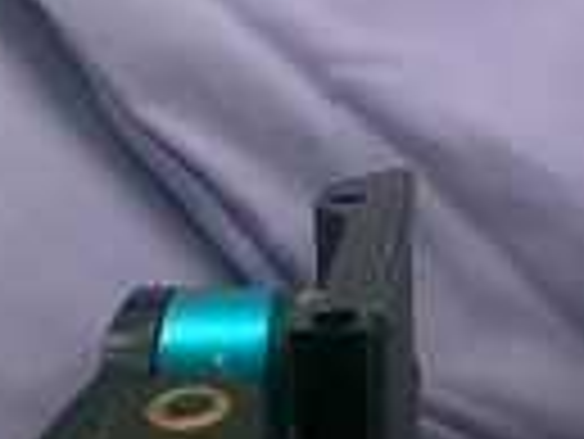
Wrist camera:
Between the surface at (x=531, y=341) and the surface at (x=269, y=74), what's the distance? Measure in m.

It's about 0.05 m.

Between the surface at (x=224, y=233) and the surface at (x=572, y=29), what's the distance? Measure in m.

It's about 0.07 m.

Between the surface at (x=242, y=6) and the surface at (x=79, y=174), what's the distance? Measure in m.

It's about 0.04 m.

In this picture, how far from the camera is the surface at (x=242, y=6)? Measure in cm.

Its depth is about 13 cm.

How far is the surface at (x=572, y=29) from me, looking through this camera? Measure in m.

0.15 m or so.

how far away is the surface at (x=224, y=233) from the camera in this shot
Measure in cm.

Depth: 11 cm.

